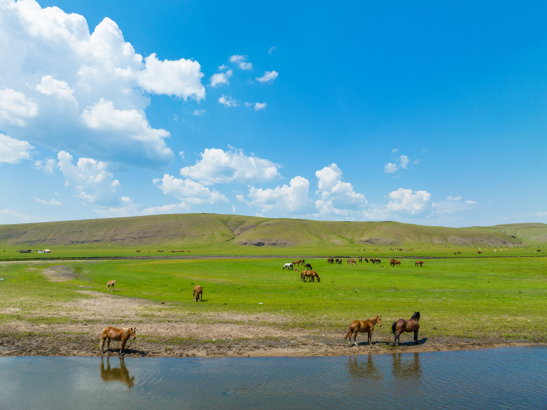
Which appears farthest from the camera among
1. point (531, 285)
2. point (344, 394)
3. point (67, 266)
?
point (67, 266)

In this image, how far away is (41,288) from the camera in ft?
111

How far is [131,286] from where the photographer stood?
37.4 metres

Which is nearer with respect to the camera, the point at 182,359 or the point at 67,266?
the point at 182,359

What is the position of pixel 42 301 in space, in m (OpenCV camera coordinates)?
(-22.04, 9.23, 26.02)

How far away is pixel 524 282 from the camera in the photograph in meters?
37.3

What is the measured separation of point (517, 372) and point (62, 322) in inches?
1080

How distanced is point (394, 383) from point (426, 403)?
148cm

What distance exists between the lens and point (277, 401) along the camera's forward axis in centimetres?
1033

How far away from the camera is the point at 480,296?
29.4 m

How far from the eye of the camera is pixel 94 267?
62250mm

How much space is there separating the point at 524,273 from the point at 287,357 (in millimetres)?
53457

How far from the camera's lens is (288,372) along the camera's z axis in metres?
12.5

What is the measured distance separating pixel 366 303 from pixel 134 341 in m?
19.4

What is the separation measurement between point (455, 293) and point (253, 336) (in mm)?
25954

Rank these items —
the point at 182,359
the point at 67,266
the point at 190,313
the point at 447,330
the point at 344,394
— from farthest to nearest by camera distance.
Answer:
1. the point at 67,266
2. the point at 190,313
3. the point at 447,330
4. the point at 182,359
5. the point at 344,394

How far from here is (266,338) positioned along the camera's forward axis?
1675 cm

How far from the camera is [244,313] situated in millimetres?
22328

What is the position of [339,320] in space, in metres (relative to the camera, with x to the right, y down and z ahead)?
(4.87, 8.56, 20.16)

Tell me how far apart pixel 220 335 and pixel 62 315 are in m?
14.0

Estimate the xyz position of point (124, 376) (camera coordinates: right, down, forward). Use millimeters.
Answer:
(-6724, 7699, 12273)

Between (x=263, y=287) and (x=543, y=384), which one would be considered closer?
(x=543, y=384)
